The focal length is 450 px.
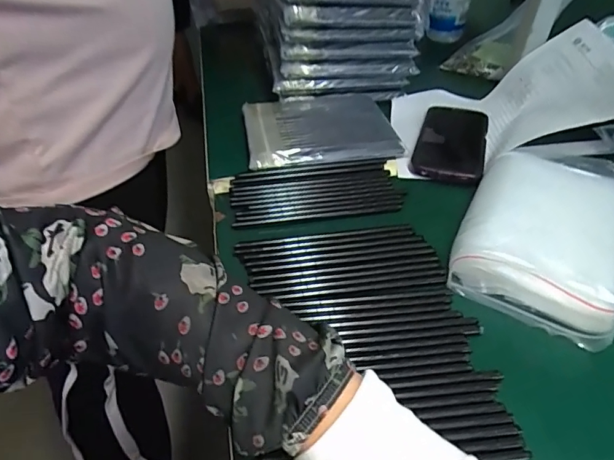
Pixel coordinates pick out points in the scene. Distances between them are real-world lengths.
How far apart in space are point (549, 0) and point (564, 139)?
180 millimetres

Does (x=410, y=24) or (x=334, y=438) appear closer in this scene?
(x=334, y=438)

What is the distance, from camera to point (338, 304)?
37.6 centimetres

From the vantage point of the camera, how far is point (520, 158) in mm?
493

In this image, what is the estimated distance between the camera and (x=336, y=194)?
0.493m

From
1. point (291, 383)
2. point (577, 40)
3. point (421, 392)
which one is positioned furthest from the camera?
point (577, 40)

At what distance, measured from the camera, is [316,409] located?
0.732ft

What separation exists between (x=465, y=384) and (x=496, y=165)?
0.266m

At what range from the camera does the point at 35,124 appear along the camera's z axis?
483 mm

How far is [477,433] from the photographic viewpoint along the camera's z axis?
30.0 cm

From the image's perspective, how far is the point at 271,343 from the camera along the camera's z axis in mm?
233

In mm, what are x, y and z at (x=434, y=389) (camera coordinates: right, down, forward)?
(92, 114, 323)

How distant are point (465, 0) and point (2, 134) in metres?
0.785

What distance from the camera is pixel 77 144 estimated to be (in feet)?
1.701

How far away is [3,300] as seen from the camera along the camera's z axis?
20.4 centimetres

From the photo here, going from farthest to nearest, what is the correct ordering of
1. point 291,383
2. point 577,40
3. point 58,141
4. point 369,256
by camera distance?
point 577,40 → point 58,141 → point 369,256 → point 291,383

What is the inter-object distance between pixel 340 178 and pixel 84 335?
13.19 inches

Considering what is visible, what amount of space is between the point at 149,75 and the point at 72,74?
10.5 cm

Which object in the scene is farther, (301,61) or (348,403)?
(301,61)

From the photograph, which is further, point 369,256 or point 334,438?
point 369,256

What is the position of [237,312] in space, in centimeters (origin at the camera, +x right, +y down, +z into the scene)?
(-3.8, 4.5, 24.3)

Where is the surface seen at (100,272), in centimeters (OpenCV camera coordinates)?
(-10.7, 2.2, 23.3)

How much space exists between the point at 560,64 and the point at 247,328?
58.5 centimetres
